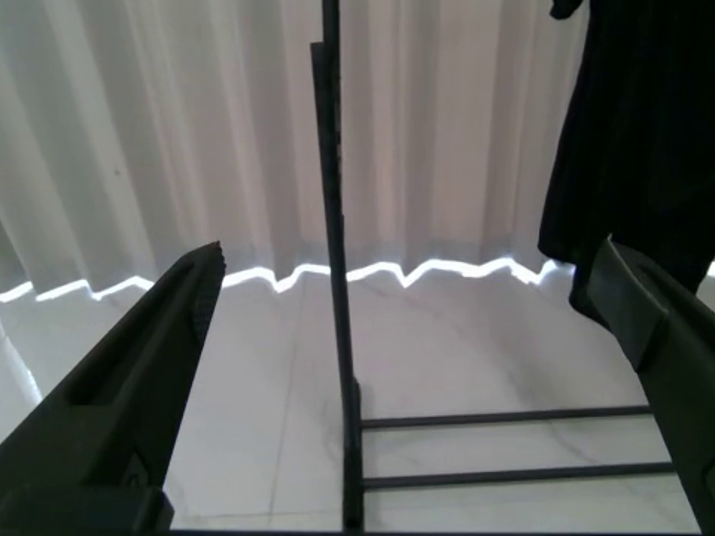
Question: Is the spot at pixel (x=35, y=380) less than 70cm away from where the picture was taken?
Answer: No.

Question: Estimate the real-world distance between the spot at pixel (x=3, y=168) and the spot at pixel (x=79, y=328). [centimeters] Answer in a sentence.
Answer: My estimate is 44cm.

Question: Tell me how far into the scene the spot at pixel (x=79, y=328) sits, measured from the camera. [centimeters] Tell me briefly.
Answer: Around 129cm.

